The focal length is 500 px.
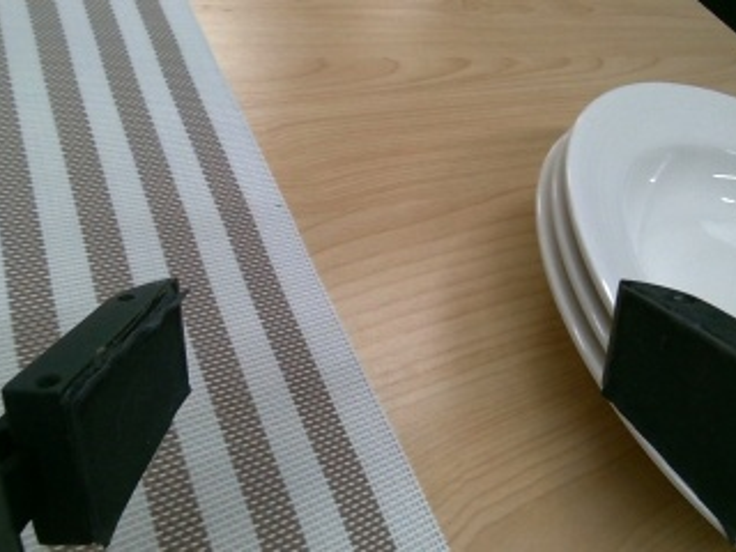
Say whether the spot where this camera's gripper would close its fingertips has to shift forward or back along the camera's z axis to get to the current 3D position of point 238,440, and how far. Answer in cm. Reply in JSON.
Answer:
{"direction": "forward", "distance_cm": 2.6}

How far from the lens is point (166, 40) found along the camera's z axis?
0.730ft

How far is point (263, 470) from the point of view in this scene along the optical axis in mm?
137

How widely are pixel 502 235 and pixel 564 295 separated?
0.221 feet

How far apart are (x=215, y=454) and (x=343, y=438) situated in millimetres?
37

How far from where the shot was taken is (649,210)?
207mm

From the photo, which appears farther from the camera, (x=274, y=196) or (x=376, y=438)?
(x=274, y=196)

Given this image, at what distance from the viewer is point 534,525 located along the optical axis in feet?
0.505

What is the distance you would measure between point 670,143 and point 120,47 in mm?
237

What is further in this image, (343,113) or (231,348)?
(343,113)

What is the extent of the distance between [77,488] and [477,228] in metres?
0.183

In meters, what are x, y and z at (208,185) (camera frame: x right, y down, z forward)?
(-0.060, -0.034, 0.186)

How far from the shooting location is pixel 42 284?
14.6 cm

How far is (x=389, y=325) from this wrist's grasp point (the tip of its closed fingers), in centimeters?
6.4

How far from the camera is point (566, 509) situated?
0.160 meters

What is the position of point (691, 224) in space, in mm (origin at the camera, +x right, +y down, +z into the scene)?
(141, -23, 221)

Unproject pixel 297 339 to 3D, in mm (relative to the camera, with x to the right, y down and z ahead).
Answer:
(-23, 21, 163)

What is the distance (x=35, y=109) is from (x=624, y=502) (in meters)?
0.250

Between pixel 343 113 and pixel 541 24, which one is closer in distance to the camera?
pixel 343 113

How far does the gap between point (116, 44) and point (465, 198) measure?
0.547 ft

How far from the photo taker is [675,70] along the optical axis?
0.379 meters

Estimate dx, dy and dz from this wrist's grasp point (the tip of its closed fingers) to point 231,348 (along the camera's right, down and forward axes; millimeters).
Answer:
(-48, 15, 40)

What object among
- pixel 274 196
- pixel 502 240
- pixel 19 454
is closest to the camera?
pixel 19 454

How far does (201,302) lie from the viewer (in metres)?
0.159

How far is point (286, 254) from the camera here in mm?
179

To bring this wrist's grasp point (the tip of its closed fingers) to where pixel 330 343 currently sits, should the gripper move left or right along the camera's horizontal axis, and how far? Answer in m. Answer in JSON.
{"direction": "left", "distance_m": 0.019}

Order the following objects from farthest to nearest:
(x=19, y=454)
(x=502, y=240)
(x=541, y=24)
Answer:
(x=541, y=24), (x=502, y=240), (x=19, y=454)
